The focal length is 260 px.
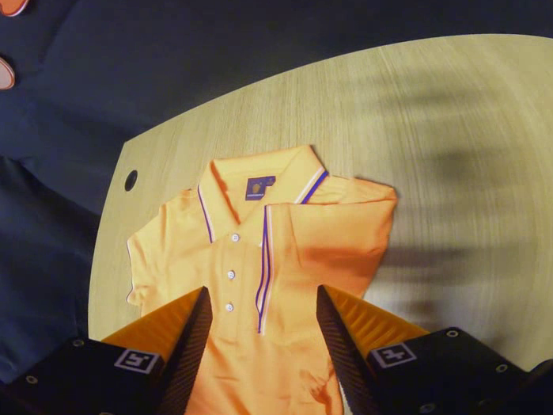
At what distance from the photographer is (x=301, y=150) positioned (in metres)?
0.246

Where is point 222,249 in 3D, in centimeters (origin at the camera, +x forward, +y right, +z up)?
(27.2, -5.9, -5.4)

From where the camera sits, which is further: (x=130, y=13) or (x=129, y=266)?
(x=129, y=266)

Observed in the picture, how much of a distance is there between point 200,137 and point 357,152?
0.252 meters

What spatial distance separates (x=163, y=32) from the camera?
8.39 inches

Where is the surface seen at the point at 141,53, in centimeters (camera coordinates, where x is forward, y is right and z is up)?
(24.8, -18.2, 23.6)

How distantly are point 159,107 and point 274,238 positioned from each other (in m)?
0.369

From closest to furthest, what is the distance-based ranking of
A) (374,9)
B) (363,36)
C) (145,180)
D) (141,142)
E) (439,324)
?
1. (439,324)
2. (374,9)
3. (363,36)
4. (145,180)
5. (141,142)

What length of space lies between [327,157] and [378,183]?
62mm

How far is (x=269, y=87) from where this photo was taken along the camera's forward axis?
1.049 ft

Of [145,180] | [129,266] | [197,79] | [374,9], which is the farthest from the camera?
[145,180]

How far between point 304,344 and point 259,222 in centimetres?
14.1

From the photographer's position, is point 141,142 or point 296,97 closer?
point 296,97

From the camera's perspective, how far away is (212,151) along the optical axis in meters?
0.345

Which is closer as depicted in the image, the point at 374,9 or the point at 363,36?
the point at 374,9

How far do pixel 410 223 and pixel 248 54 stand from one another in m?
0.293

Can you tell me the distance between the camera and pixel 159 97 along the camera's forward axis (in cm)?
37.0

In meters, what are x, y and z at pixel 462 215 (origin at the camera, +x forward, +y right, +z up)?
(0.165, 0.150, -0.011)

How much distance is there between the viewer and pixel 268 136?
295mm

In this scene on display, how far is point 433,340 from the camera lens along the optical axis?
7.1 centimetres

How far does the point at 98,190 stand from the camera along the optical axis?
0.634 meters

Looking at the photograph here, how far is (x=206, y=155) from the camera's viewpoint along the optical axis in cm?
35.1

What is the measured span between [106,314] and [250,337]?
378 mm
